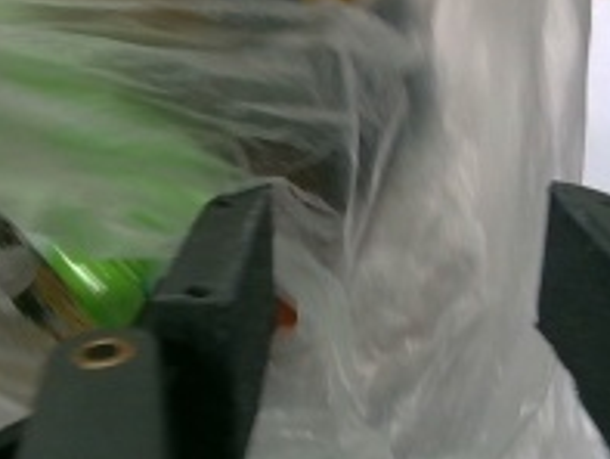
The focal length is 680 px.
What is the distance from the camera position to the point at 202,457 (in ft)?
0.247

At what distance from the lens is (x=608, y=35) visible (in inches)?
16.68

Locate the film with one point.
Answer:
(425, 286)

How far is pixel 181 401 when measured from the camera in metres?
0.072

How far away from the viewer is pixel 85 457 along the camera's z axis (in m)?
0.051

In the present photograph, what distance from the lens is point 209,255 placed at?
8.0cm

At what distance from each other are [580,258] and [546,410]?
15.3cm

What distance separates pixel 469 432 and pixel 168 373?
169 mm

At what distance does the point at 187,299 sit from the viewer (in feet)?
0.230

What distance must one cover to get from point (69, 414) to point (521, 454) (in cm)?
18.9

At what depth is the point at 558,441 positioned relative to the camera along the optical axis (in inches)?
8.44

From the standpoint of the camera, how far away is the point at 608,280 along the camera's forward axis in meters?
0.077

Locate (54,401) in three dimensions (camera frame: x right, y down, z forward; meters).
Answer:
(-0.021, 0.014, 0.058)

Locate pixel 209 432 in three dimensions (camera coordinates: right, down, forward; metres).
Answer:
(-0.010, 0.022, 0.074)
